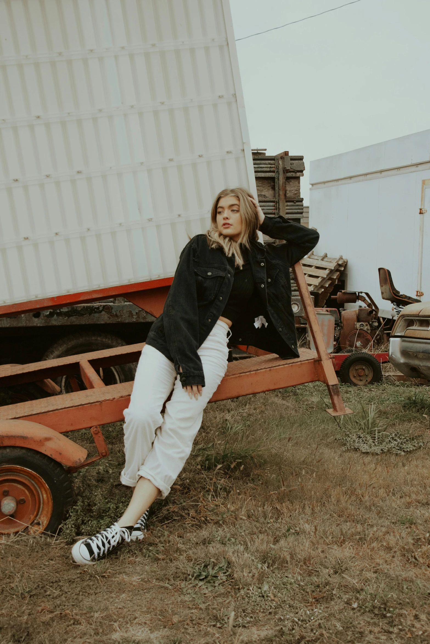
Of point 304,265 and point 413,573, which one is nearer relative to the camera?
point 413,573

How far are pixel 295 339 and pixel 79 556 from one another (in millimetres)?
1871

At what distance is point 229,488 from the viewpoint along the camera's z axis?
3307mm

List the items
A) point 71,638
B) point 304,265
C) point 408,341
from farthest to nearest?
point 304,265 → point 408,341 → point 71,638

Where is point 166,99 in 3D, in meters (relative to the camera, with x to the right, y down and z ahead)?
(-0.34, -1.58, 3.61)

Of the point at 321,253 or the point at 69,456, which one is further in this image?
the point at 321,253

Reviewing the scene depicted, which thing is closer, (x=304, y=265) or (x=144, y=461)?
(x=144, y=461)

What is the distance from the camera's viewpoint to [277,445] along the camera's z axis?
13.0 feet

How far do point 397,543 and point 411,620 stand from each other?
0.59 metres

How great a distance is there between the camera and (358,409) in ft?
16.4

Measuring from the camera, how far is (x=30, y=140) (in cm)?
347

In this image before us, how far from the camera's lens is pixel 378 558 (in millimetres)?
2510

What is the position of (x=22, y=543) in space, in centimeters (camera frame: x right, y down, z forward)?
(-104, 120, 275)

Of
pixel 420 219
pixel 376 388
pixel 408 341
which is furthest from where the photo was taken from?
pixel 420 219

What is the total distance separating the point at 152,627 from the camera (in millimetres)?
2127

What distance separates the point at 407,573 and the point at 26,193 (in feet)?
10.6

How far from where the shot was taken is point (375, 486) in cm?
331

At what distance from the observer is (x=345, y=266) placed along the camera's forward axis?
1135 cm

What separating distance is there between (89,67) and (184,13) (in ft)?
2.57

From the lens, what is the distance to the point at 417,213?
9.11 meters

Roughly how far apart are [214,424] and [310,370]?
150 centimetres

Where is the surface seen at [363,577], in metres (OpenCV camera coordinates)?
(0.68, 1.18, 2.35)

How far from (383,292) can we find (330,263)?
372cm
